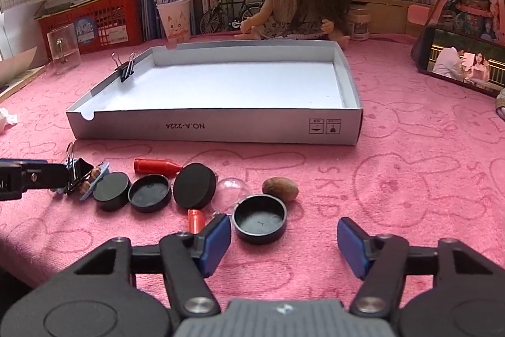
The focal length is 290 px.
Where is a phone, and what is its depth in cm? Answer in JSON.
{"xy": [480, 65], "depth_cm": 35.6}
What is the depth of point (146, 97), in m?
0.34
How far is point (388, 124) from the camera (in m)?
0.28
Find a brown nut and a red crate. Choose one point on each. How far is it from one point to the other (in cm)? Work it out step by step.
Brown nut: at (281, 188), depth: about 19.2 cm
Red crate: at (109, 21), depth: about 59.9 cm
Offset in the image plane: about 57.2 cm
Depth offset = 59.9 - 19.2 = 40.7 cm
Distance = sqrt(offset in the image plane^2 + depth offset^2) = sqrt(57.2^2 + 40.7^2) = 70.2 cm
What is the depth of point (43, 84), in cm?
45.4
